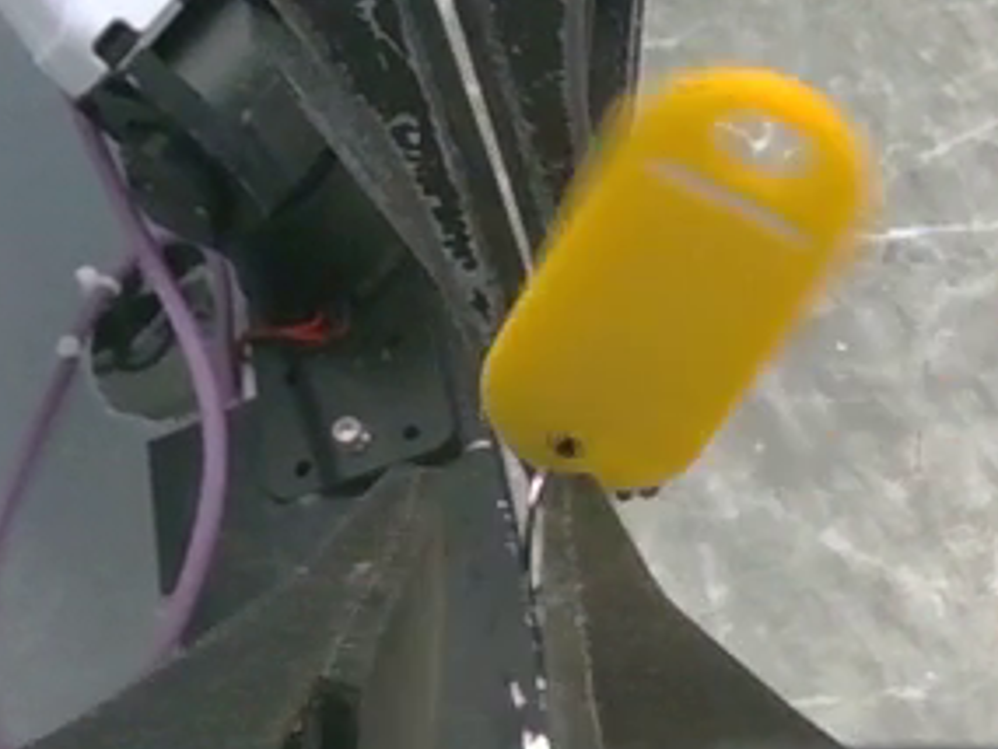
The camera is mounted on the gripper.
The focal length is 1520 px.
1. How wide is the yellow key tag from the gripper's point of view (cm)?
2.1
